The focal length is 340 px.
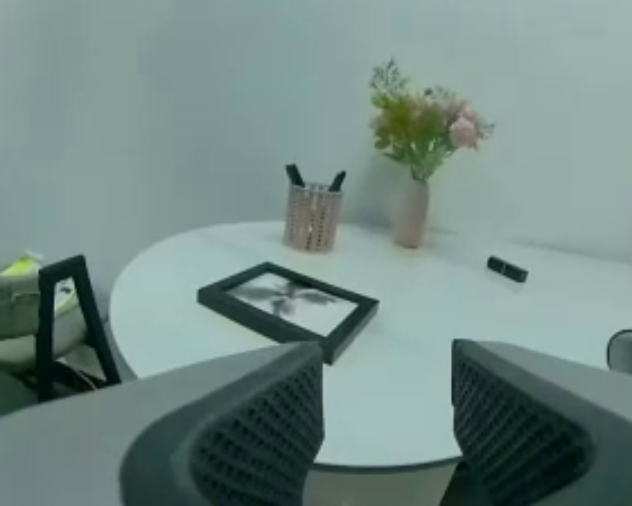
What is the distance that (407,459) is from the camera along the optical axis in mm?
211

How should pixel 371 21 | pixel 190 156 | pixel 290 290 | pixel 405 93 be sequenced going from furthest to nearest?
1. pixel 190 156
2. pixel 371 21
3. pixel 405 93
4. pixel 290 290

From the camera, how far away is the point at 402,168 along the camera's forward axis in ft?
2.505

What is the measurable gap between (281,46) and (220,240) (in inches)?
19.76

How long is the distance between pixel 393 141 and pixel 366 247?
21.9 cm

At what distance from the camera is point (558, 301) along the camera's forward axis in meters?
0.454

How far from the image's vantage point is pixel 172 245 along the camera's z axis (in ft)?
1.646

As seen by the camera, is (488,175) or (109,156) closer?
(488,175)

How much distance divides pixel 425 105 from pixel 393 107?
0.233ft

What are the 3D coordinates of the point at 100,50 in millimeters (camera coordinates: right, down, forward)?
(-633, -524, 805)

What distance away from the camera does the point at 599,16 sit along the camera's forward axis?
0.556m

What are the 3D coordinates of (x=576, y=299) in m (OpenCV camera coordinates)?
(0.416, 0.095, 0.466)

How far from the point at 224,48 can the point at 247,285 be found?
2.149 feet

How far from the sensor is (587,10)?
557 millimetres

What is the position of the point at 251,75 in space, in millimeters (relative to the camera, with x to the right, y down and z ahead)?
(-169, -418, 758)

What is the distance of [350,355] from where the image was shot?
0.316 m

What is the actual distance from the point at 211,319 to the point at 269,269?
115 millimetres

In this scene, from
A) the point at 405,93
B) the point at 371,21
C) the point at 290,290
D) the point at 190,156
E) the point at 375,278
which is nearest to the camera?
the point at 290,290

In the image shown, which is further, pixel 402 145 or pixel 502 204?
pixel 502 204

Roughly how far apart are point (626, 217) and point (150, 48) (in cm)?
138.2

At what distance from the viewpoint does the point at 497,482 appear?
0.083m

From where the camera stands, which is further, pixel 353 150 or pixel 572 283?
pixel 353 150

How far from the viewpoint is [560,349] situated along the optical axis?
33.2 cm
